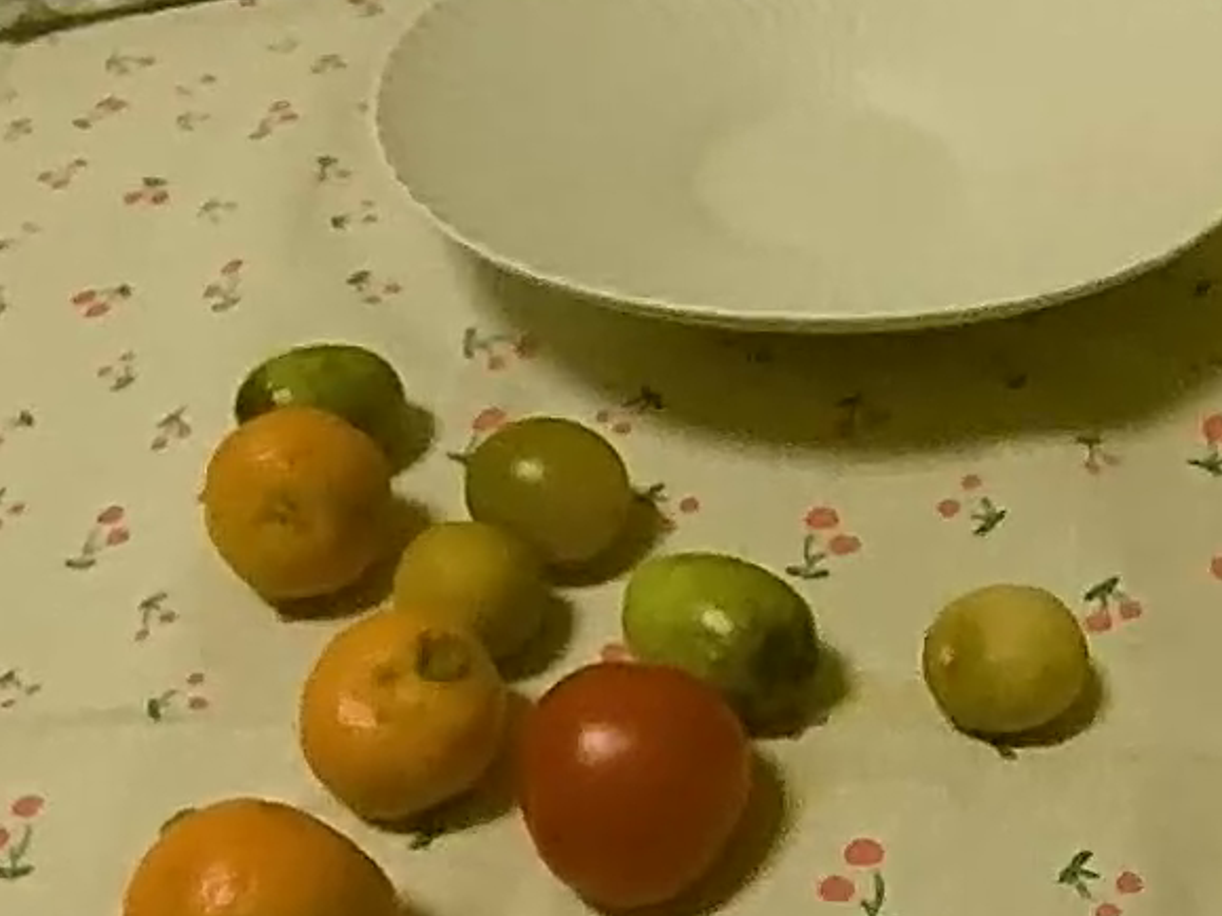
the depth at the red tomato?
About 24.2 cm

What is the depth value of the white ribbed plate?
About 39.1 cm

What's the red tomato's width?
About 3.7 cm

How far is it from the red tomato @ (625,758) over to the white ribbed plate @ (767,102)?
About 22.7 cm

